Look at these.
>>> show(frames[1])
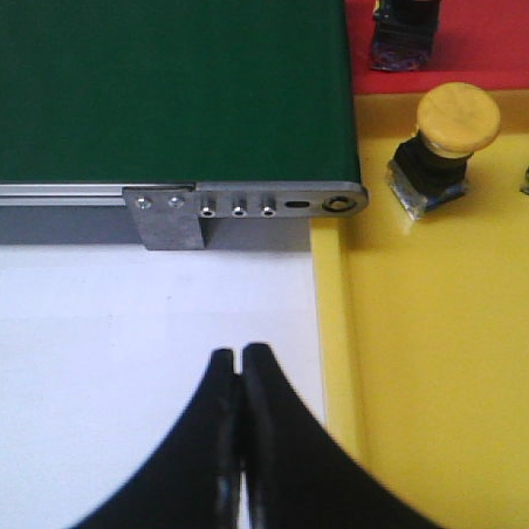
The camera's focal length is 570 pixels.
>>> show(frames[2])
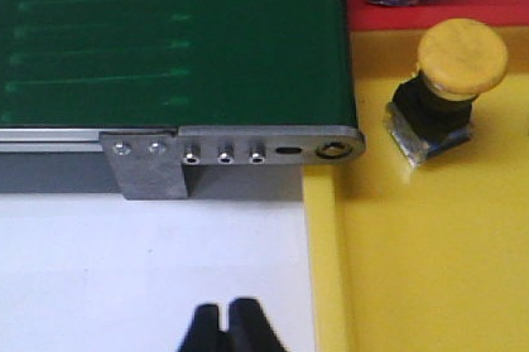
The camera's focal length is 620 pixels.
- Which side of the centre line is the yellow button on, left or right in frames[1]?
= right
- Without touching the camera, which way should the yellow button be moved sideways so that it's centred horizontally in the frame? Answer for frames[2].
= left
